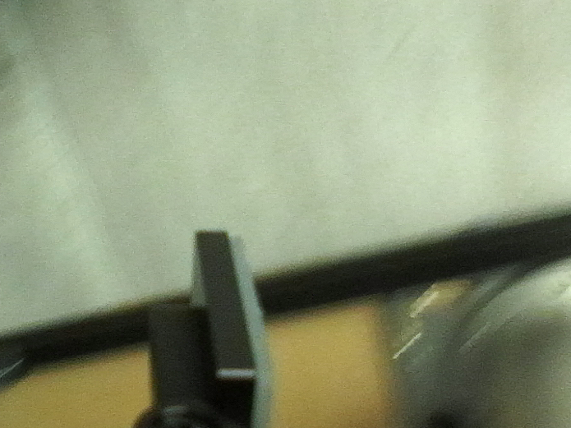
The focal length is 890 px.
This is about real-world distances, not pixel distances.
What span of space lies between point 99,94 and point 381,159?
6.39 inches

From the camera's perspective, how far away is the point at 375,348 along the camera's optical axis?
0.568 metres

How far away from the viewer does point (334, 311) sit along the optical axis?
0.558m

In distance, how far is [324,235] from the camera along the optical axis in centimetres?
53.3

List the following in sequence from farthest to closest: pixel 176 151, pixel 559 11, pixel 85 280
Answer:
pixel 85 280 > pixel 176 151 > pixel 559 11

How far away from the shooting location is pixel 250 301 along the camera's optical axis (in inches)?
5.12

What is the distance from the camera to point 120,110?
50.7cm

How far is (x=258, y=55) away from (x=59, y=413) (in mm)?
298

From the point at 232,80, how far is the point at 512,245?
0.595 ft

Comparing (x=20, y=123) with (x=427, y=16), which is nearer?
(x=427, y=16)

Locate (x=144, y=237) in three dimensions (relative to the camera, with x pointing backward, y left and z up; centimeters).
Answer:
(-54.3, 8.7, -1.4)

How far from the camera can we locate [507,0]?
467mm

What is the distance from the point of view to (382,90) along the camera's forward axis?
49.2 centimetres

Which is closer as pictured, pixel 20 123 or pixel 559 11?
pixel 559 11

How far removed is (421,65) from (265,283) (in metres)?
0.155

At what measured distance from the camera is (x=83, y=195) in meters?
0.533

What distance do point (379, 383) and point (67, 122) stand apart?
0.839ft

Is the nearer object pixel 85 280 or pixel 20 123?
pixel 20 123

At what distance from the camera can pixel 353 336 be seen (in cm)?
56.4

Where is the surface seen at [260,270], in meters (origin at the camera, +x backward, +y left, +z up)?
(-0.545, 0.016, -0.035)

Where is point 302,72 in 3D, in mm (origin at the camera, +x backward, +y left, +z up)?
(-490, -8, 75)

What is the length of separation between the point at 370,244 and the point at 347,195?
0.034m

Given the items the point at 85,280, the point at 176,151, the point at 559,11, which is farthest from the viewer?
the point at 85,280
